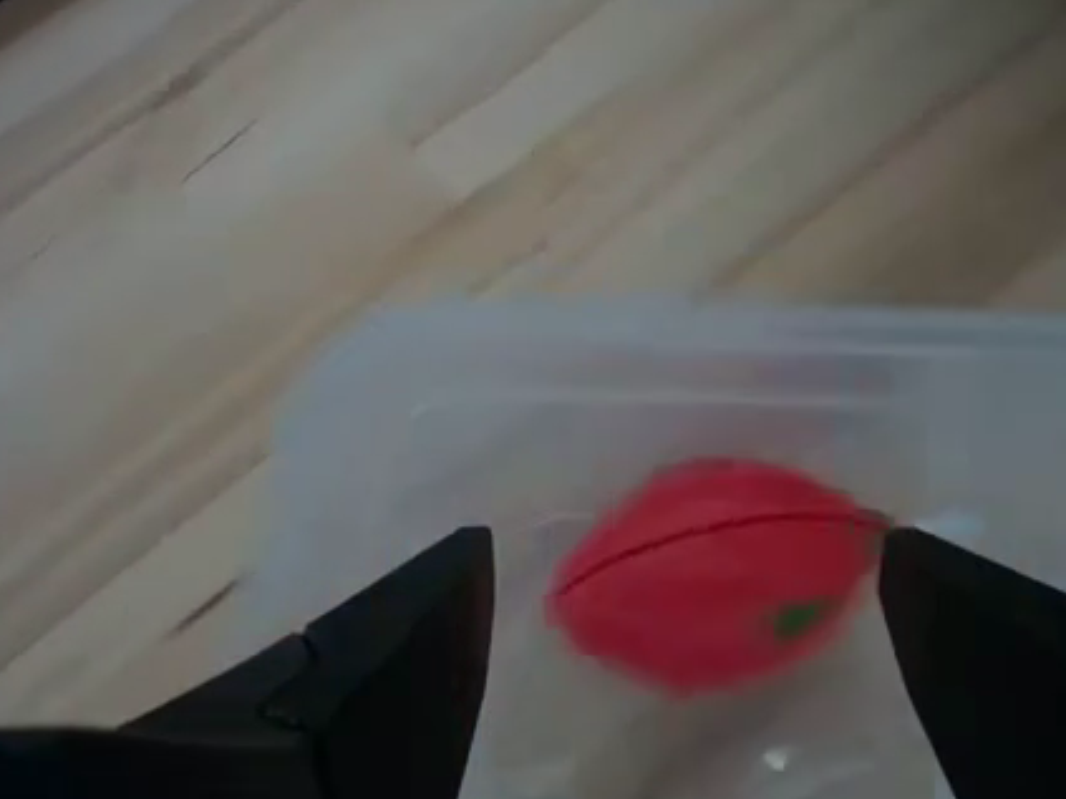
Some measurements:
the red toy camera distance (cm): 16.3
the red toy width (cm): 5.4
